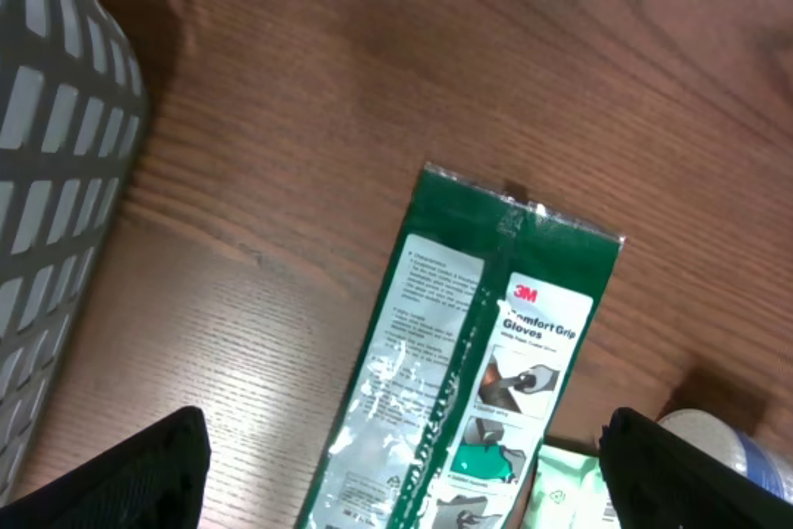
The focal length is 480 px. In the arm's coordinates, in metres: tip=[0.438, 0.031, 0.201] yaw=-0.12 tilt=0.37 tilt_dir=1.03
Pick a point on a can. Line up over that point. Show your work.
Can: at (774, 470)
Spot straight below the gripper: (351, 279)
Offset right in the image ≈ 0.250 m
Offset up in the image ≈ -0.111 m
Image right, in the arm's axes = (cos(yaw), sin(yaw)) = (cos(-0.12), sin(-0.12)) = (0.993, -0.120)
Image up, in the arm's axes = (-sin(yaw), cos(yaw)) = (0.120, 0.993)
Move = offset right × image right + offset up × image up = 0.250 × (0.993, -0.120) + (-0.111) × (0.120, 0.993) = (0.235, -0.140) m
New position = tip + move = (0.438, 0.031) + (0.235, -0.140) = (0.673, -0.109) m
Distance to move = √(0.235² + (-0.140)²) = 0.274 m
Already lined up (within 0.02 m)? 0.274 ≥ 0.02, so no
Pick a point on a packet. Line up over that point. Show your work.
Packet: at (500, 266)
Spot straight below the gripper: (351, 279)
Offset right in the image ≈ 0.092 m
Offset up in the image ≈ 0.009 m
Image right, in the arm's axes = (cos(yaw), sin(yaw)) = (cos(-0.12), sin(-0.12)) = (0.993, -0.120)
Image up, in the arm's axes = (-sin(yaw), cos(yaw)) = (0.120, 0.993)
Move = offset right × image right + offset up × image up = 0.092 × (0.993, -0.120) + 0.009 × (0.120, 0.993) = (0.092, -0.002) m
New position = tip + move = (0.438, 0.031) + (0.092, -0.002) = (0.530, 0.029) m
Distance to move = √(0.092² + (-0.002)²) = 0.092 m
Already lined up (within 0.02 m)? 0.092 ≥ 0.02, so no
